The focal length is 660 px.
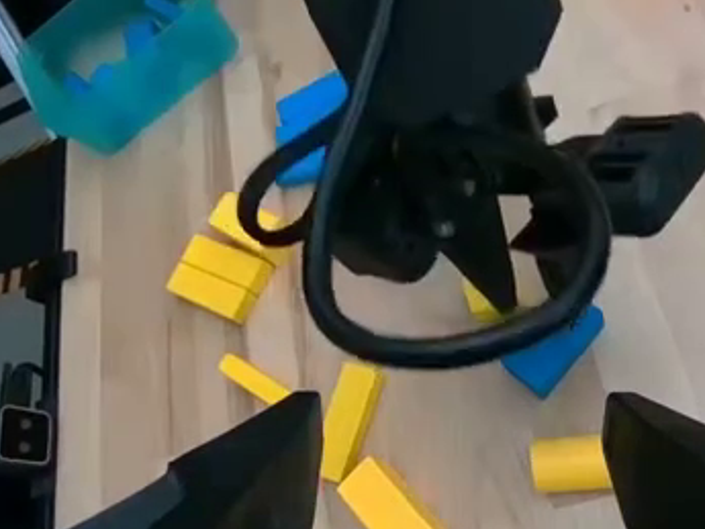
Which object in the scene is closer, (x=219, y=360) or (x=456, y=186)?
(x=456, y=186)

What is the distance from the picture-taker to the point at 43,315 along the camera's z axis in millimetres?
607

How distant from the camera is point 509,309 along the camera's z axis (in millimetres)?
345

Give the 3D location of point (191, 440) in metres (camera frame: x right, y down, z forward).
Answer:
(-0.116, 0.128, 0.485)

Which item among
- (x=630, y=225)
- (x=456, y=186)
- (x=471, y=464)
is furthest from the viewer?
(x=471, y=464)

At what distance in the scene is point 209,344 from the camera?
511 mm

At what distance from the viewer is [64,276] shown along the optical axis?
60.5 cm

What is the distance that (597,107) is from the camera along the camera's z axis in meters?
0.448

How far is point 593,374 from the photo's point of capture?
0.381 m

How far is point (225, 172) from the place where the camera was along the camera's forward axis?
22.59 inches

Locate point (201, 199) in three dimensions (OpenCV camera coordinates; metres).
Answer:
(-0.126, -0.054, 0.575)

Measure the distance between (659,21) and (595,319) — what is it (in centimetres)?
23.1

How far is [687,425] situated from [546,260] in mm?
199

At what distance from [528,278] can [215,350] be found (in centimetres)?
24.0

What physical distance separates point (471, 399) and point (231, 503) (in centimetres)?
35.7

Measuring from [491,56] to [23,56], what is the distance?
0.609 m

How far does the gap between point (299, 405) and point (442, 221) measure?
0.151 metres

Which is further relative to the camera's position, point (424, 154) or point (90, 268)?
point (90, 268)

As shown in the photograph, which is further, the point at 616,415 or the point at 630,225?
the point at 630,225

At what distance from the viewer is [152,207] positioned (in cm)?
59.7

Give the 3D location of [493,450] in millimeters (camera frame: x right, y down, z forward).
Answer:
(85, 113, 389)

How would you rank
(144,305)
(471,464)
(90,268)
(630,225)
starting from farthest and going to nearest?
(90,268) > (144,305) > (471,464) > (630,225)

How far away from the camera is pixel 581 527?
1.153 ft
